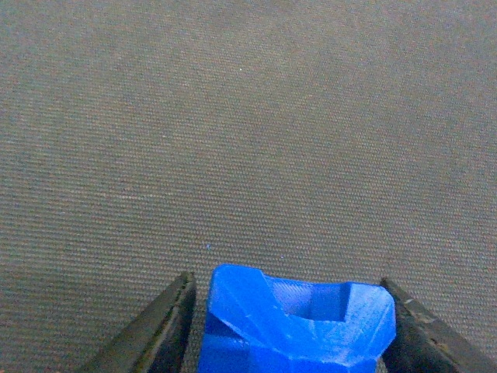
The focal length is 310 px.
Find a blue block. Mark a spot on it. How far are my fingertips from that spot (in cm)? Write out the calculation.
Where the fingertips would meet: at (281, 263), depth: about 10.1 cm
Blue block: at (269, 324), depth: about 6.9 cm
Forward = object depth - fingertip depth = 6.9 - 10.1 = -3.2 cm
Right of the fingertips: about -0.6 cm
Down from the fingertips: about 0.6 cm
Distance = sqrt(forward^2 + right^2 + down^2) = sqrt((-3.2)^2 + (-0.6)^2 + 0.6^2) = 3.3 cm
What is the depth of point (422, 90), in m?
0.224
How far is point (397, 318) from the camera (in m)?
0.082
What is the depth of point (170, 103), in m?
0.192
